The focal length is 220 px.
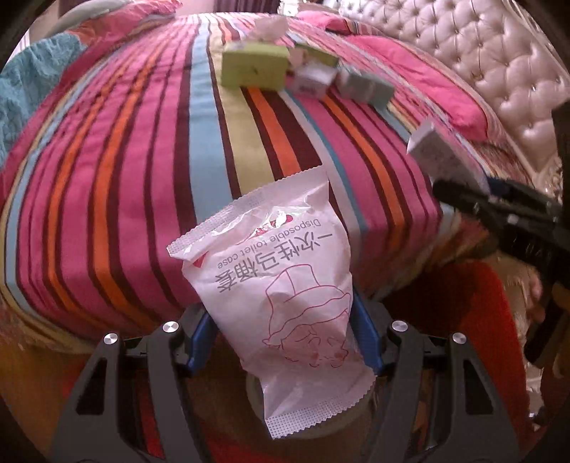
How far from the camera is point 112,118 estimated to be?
182mm

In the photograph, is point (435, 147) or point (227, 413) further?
point (227, 413)

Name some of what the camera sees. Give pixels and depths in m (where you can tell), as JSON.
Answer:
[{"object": "striped bed", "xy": [143, 142], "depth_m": 0.170}, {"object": "white plastic packet", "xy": [281, 285], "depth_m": 0.083}, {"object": "red rug", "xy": [473, 321]}]

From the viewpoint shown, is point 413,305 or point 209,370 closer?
point 413,305

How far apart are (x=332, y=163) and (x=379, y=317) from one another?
0.155 metres

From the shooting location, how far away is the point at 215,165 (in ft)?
0.560

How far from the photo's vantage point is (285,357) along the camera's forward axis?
8.4 cm

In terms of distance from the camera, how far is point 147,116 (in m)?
0.189

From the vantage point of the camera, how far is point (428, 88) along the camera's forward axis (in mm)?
458

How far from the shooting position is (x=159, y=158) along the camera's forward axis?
0.165m

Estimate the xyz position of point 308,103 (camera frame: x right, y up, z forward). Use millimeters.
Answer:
(31, 167, 248)

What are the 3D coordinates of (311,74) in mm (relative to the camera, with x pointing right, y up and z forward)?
(37, 215, 241)

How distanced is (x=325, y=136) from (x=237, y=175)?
109mm

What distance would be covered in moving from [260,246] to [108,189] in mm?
157

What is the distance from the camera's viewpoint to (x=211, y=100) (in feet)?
0.710

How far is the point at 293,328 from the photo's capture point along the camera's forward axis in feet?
0.267

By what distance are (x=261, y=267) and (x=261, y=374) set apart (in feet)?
0.170

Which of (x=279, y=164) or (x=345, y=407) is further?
(x=279, y=164)
